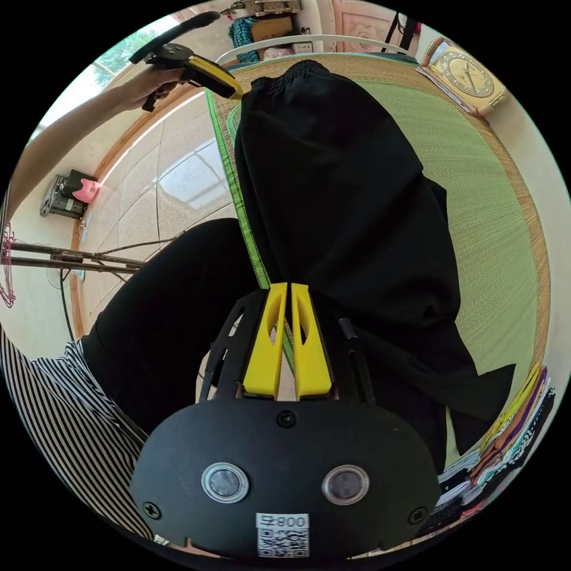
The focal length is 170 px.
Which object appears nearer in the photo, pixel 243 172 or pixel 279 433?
pixel 279 433

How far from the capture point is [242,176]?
6.13 inches

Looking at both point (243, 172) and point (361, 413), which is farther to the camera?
point (243, 172)

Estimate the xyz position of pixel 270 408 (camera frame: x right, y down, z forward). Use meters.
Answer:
(-0.006, 0.038, 0.046)

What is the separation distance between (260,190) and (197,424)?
0.604 ft

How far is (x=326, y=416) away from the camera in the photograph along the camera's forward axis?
4.4 centimetres

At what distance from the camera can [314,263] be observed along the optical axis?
0.485 ft

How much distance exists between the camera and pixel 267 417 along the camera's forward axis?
0.044 metres

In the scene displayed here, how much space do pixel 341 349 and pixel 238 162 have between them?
21.4cm

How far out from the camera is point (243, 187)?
0.157m

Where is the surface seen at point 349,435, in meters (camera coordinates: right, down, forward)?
(0.019, 0.045, 0.039)

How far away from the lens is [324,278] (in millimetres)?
147

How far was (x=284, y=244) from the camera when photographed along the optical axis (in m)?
0.151

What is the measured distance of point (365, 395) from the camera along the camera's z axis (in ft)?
0.185

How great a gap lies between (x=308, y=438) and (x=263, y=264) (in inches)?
5.50

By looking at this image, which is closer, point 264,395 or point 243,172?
point 264,395

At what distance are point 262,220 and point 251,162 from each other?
72mm

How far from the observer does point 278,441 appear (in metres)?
0.038

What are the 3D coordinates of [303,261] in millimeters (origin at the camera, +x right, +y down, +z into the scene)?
(13, -27, 150)

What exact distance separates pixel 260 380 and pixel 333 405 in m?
0.030
